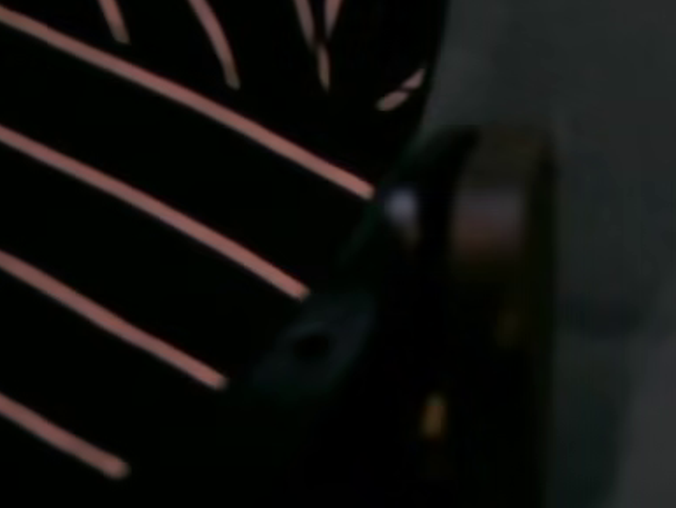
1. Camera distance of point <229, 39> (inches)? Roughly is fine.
10 inches
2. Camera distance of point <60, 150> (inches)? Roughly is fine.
11 inches
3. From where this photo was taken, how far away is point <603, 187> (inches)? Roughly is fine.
9 inches
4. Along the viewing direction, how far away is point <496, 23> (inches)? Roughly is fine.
10 inches
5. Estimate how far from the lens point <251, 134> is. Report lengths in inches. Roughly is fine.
10 inches
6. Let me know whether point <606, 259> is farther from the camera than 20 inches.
No
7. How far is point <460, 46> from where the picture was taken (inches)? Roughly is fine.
10 inches
